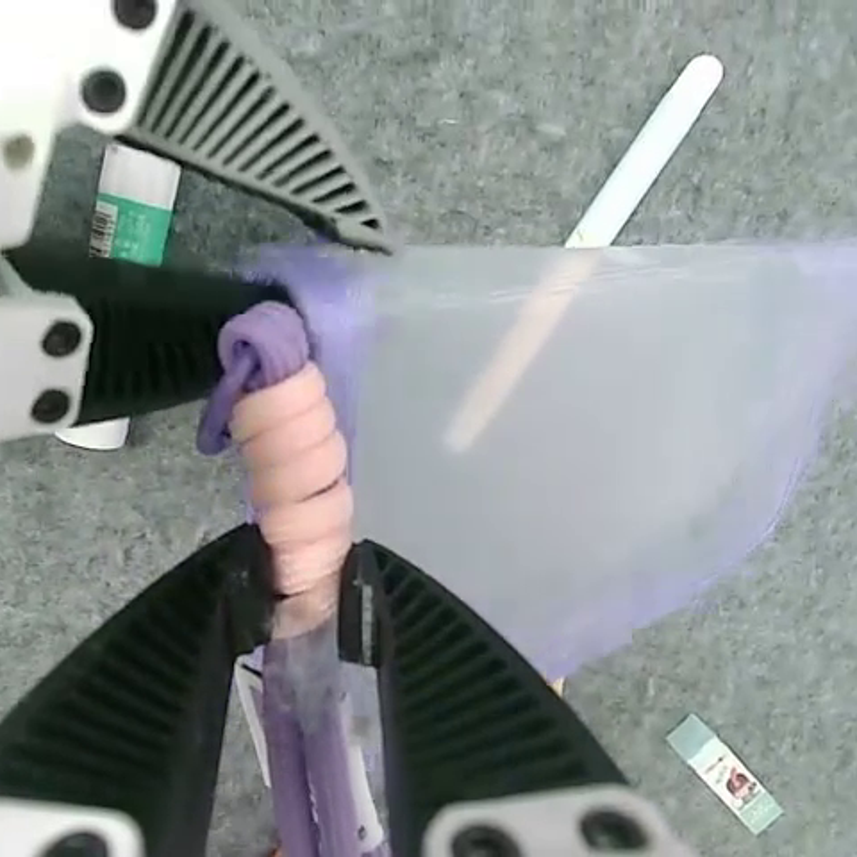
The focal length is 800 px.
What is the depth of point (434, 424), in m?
0.243
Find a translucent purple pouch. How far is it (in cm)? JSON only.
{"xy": [579, 445], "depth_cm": 25.9}
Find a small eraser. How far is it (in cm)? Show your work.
Pixel: (716, 768)
Edge pixels: (709, 790), (741, 759)
Apparent span = sqrt((741 - 709)^2 + (790 - 759)^2) = 45 px
Actual span: about 1.8 cm
Depth = focal length * actual span / apparent span = 800 * 1.8 / 45 = 32.0 cm
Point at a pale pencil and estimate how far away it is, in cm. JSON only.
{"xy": [641, 143], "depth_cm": 24.1}
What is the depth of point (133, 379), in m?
0.127
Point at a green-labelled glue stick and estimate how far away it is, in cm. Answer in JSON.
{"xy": [138, 195], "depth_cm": 20.6}
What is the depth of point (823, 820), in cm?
35.5
